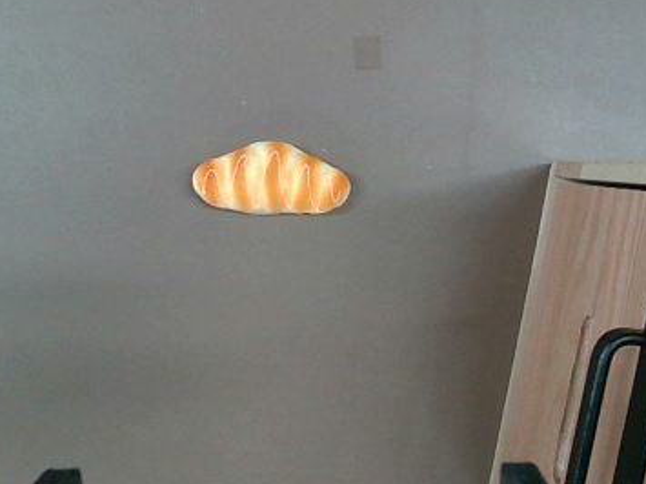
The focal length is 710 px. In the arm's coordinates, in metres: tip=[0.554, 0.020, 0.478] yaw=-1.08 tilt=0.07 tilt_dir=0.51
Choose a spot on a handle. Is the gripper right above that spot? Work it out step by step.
Handle: at (643, 419)
Where the gripper would land: (325, 227)
Error right in the image ≈ 0.177 m
Error up in the image ≈ -0.080 m
Image right, in the arm's axes = (cos(yaw), sin(yaw)) = (cos(-1.08), sin(-1.08)) = (0.471, -0.882)
Image up, in the arm's axes = (-sin(yaw), cos(yaw)) = (0.882, 0.471)
Move = error right × image right + error up × image up = 0.177 × (0.471, -0.882) + (-0.080) × (0.882, 0.471) = (0.013, -0.194) m
New position = tip + move = (0.554, 0.020) + (0.013, -0.194) = (0.567, -0.174) m
Length of the move = √(0.013² + (-0.194)²) = 0.194 m
Lined up (within 0.02 m)? 0.194 ≥ 0.02, so no
